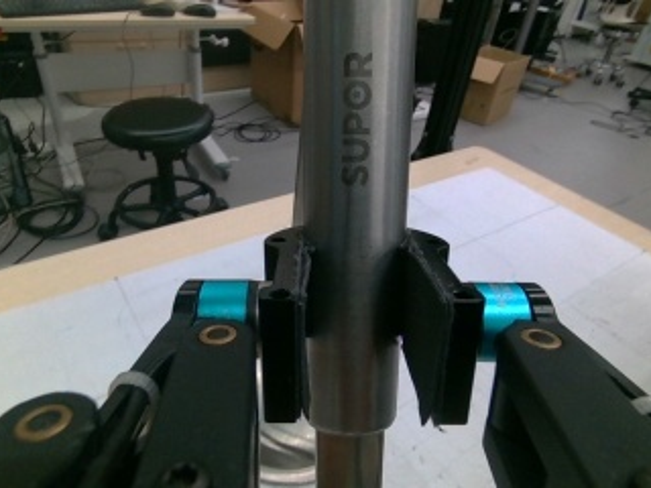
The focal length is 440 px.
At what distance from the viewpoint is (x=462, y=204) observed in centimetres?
63.0

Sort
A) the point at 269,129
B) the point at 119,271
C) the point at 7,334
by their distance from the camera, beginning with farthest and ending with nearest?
the point at 269,129 > the point at 119,271 > the point at 7,334

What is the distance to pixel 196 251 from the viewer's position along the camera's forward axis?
0.485m

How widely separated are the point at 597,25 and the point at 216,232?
197.56 inches

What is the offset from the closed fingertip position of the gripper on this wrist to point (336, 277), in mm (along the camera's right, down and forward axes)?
(-4, 1, -23)

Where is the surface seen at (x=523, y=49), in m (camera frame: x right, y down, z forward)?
(1.611, -1.583, 3.625)

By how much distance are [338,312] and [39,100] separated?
2648mm

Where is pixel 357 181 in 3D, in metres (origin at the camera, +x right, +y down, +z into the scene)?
(0.006, -0.012, 0.084)

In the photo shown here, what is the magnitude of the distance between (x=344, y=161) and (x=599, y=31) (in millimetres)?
5168

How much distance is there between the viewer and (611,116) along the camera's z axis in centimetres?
315.6

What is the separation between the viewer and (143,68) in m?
1.734

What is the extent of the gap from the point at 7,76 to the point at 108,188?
1.079 metres

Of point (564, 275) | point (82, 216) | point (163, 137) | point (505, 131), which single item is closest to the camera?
point (564, 275)

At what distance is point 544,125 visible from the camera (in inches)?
111.97

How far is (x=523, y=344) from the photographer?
0.070m

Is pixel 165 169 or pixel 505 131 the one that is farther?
pixel 505 131

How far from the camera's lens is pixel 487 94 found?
257.0 centimetres

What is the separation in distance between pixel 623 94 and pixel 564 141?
61.60 inches

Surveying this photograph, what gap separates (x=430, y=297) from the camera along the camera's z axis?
80 mm

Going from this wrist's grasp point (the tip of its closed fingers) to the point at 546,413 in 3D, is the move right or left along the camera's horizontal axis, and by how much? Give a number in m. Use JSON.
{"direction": "right", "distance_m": 0.022}

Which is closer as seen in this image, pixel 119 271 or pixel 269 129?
pixel 119 271

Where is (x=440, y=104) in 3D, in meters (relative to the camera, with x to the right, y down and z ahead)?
(0.384, -0.468, 1.491)

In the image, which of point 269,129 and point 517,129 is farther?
point 517,129

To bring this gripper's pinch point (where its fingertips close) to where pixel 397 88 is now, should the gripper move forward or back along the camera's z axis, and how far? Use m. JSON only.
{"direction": "back", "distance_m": 0.028}

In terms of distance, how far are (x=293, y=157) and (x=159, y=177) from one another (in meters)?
0.818

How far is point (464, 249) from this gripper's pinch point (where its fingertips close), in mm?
459

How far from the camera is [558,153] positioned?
2.504m
